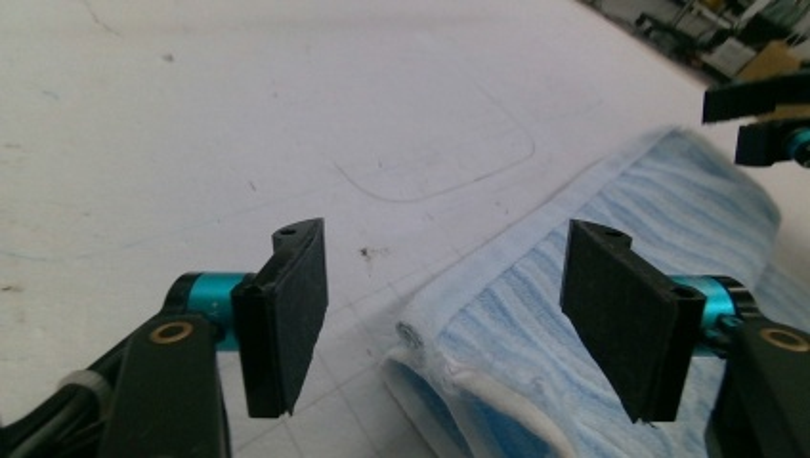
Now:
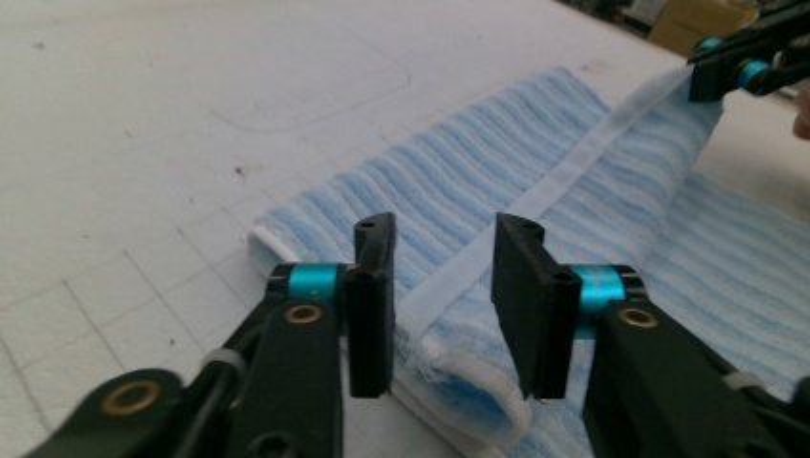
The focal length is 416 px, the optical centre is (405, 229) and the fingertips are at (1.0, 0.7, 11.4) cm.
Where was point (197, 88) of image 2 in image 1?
[321, 133]
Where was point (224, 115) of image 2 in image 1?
[348, 173]
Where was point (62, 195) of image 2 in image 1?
[184, 262]
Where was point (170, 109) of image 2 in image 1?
[295, 158]
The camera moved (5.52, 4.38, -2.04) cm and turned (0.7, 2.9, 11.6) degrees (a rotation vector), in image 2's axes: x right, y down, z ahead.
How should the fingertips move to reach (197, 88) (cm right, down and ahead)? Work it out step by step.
In image 1: (321, 133)
Lens distortion: small
Corrected for the turn = (321, 133) rotated by (-0.7, -2.9, -11.6) degrees = (282, 158)
Shift in x = 282 − 197 = 85 px
Pixels from centre = 282 − 405 = -123 px
Depth = (focal length × move right − pixels from centre × move ahead) ÷ shift = (416 × 5.52 − (-123) × (-2.04)) ÷ 85 = (2296.32 − 250.92) ÷ 85 = 2045.4 ÷ 85 = 24.1 cm
Right of the camera = (x − centre x) × depth ÷ focal length = (197 − 405) × 24.1 ÷ 416 = -12.1 cm
Down from the camera = (y − centre y) × depth ÷ focal length = (88 − 229) × 24.1 ÷ 416 = -8.2 cm
Offset = (right, down, depth) − fingertips = (-12.1, -8.2, 24.1) − (1.0, 0.7, 11.4) = (-13.1, -8.9, 12.7) cm
Would the fingertips close on that exact spot? no
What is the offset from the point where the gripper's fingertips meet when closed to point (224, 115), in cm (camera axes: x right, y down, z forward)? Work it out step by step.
In image 1: (348, 173)
Lens distortion: small
Corrected for the turn = (348, 173) rotated by (-0.7, -2.9, -11.6) degrees = (317, 192)
Shift in x = 317 − 224 = 93 px
Pixels from centre = 317 − 405 = -88 px
Depth = (focal length × move right − pixels from centre × move ahead) ÷ shift = (416 × 5.52 − (-88) × (-2.04)) ÷ 93 = (2296.32 − 179.52) ÷ 93 = 2116.8 ÷ 93 = 22.8 cm
Right of the camera = (x − centre x) × depth ÷ focal length = (224 − 405) × 22.8 ÷ 416 = -9.9 cm
Down from the camera = (y − centre y) × depth ÷ focal length = (115 − 229) × 22.8 ÷ 416 = -6.2 cm
Offset = (right, down, depth) − fingertips = (-9.9, -6.2, 22.8) − (1.0, 0.7, 11.4) = (-10.9, -6.9, 11.4) cm
Would the fingertips close on that exact spot? no
